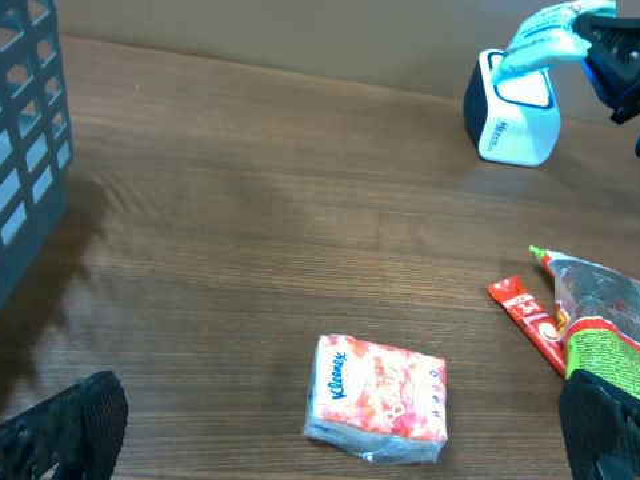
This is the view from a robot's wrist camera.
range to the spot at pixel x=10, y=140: 9 in
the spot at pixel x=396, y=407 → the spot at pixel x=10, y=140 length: 9 in
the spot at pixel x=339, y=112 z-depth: 20 in
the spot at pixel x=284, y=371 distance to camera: 10 in
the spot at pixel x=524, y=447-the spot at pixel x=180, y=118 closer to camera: the spot at pixel x=524, y=447
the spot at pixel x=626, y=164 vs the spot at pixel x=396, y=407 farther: the spot at pixel x=626, y=164
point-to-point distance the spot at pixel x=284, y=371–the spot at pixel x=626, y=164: 21 in
